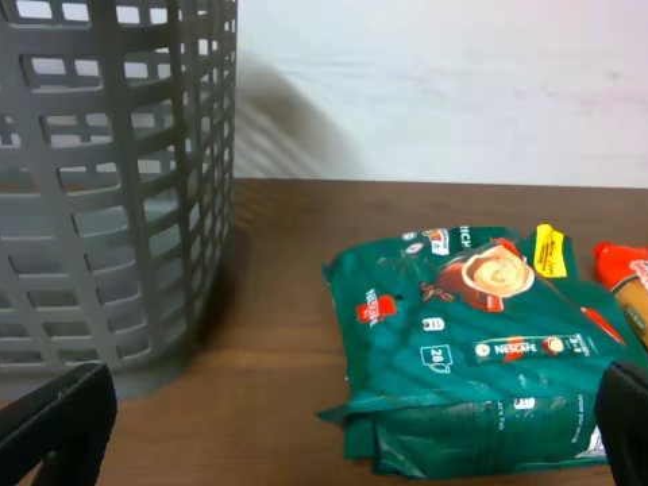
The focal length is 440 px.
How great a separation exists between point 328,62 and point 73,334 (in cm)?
42.8

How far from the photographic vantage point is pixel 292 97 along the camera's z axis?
57.0cm

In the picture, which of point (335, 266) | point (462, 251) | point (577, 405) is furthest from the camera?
point (335, 266)

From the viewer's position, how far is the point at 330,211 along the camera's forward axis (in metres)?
0.54

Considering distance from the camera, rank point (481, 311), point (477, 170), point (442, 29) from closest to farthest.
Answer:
point (481, 311)
point (442, 29)
point (477, 170)

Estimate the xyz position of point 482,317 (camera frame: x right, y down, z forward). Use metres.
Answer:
(0.097, 0.046, 0.261)

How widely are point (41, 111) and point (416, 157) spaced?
51.0 cm

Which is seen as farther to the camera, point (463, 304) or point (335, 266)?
point (335, 266)

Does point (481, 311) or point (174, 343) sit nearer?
point (481, 311)

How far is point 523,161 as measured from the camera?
61.3 centimetres

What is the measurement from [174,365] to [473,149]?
1.581ft

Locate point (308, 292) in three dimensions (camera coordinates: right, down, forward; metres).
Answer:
(-0.013, 0.045, 0.404)

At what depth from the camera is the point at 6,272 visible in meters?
0.21

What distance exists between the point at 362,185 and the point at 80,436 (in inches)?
21.63

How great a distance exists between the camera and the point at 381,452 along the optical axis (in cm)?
24.2

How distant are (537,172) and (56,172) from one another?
0.61m

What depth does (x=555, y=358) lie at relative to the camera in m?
0.23

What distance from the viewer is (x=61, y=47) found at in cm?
15.6

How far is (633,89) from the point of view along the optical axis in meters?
0.56

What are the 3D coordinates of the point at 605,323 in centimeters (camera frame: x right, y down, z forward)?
(20.7, 5.9, 30.5)

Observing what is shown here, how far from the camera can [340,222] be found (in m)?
0.52

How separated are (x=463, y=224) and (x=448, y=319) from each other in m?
0.28

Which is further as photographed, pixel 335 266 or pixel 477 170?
pixel 477 170
